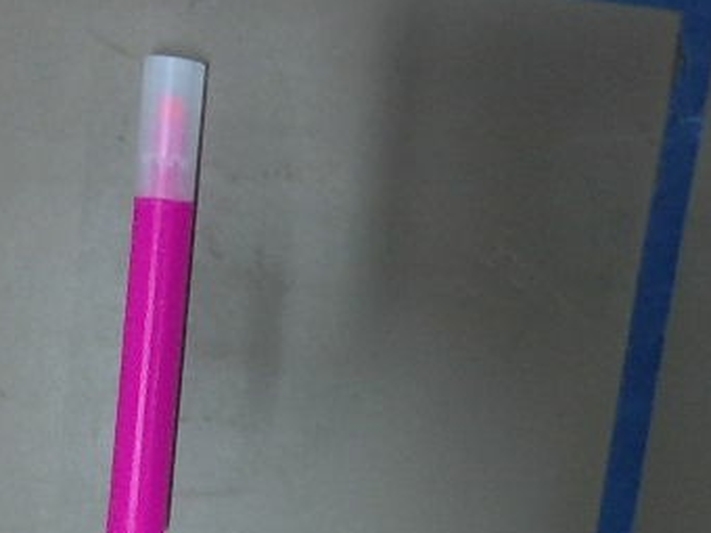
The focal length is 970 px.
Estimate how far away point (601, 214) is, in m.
0.261
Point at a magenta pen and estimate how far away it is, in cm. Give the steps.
Location: (174, 80)
Opposite edges: (126, 307), (184, 312)
Size in the image = √((184 − 126)² + (312 − 307)²) = 58 px
True size ≈ 1.5 cm
Distance from the camera = focal length × true size ÷ size in the image = 970 × 1.5 ÷ 58 = 25.1 cm
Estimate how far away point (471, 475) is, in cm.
27.2
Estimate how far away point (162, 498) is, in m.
0.266
